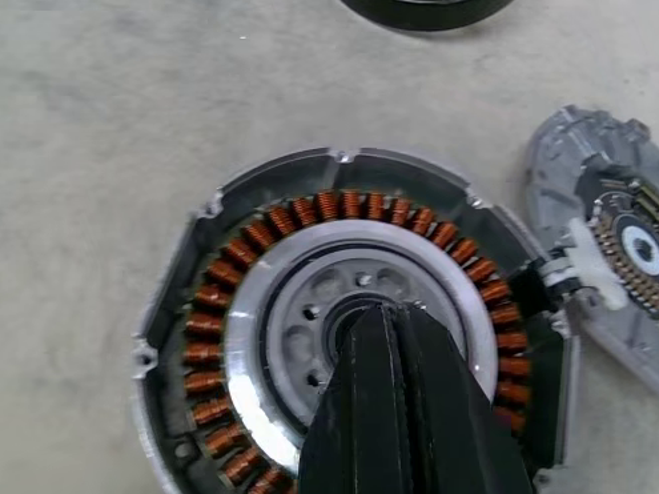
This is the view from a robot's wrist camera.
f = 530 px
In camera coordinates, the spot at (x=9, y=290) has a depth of 11.7 cm.
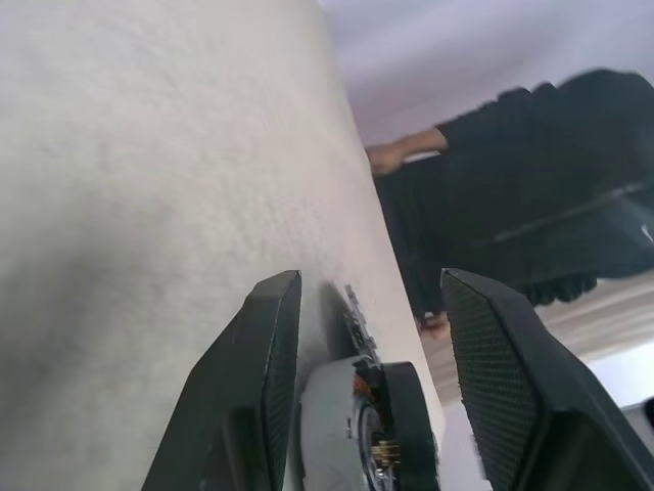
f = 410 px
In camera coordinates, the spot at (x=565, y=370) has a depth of 6.3 cm.
